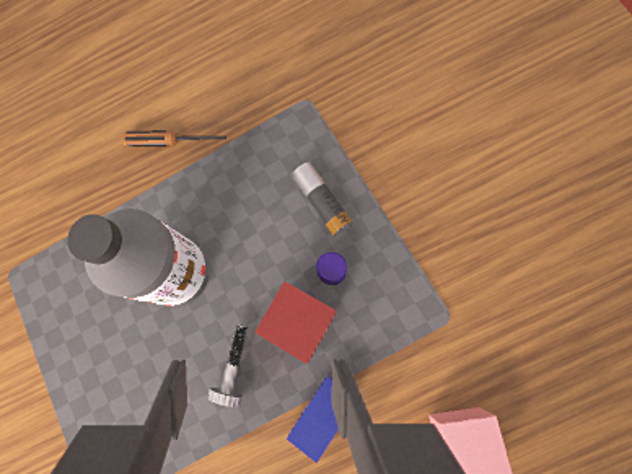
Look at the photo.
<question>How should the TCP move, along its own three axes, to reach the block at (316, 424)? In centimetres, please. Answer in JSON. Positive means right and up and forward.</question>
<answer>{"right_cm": 4, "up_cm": -15, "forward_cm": 20}</answer>
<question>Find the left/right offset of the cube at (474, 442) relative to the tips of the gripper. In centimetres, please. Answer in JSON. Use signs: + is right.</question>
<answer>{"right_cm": 15}</answer>
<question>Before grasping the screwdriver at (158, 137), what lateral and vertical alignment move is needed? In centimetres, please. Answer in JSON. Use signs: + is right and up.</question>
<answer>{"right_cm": -10, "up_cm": 8}</answer>
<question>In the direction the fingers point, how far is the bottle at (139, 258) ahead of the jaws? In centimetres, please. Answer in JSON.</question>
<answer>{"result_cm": 18}</answer>
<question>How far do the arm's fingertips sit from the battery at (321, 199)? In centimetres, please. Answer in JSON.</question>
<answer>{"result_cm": 28}</answer>
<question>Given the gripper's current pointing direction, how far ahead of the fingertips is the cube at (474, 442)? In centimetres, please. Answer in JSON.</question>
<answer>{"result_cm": 17}</answer>
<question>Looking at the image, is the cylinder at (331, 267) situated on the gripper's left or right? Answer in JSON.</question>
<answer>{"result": "right"}</answer>
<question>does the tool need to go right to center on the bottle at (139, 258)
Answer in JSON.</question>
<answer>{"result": false}</answer>
